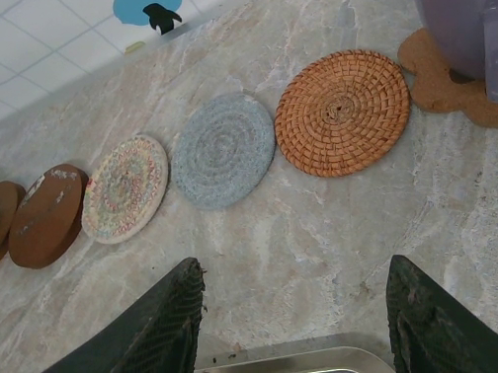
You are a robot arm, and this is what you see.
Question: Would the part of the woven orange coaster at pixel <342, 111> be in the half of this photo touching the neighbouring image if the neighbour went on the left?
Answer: no

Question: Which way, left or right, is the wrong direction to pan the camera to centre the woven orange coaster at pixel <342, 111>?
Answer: left

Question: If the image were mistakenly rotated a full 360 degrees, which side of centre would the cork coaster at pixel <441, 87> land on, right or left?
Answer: right

